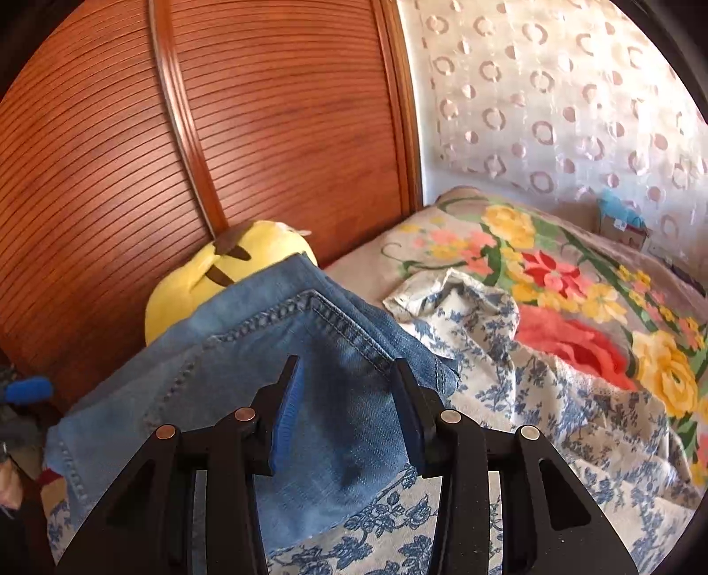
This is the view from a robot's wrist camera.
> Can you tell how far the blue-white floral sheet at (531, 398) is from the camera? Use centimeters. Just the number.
34.7
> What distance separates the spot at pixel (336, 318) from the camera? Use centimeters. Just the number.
14.2
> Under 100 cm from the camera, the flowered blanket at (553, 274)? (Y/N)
Y
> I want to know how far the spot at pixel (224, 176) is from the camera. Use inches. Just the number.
20.6
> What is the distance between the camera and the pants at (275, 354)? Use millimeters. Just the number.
142
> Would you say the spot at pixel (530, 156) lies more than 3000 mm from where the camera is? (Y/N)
N
